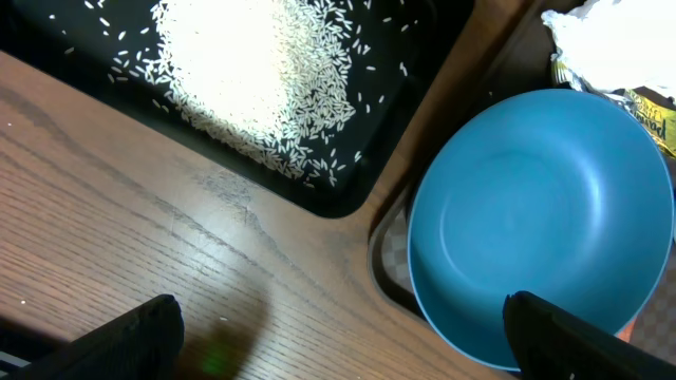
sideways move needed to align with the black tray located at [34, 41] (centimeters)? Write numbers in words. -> Twenty centimetres to the left.
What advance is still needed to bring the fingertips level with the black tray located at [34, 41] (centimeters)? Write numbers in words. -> Seventeen centimetres.
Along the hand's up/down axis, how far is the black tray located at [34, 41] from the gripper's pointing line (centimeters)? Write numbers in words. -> Six centimetres up.
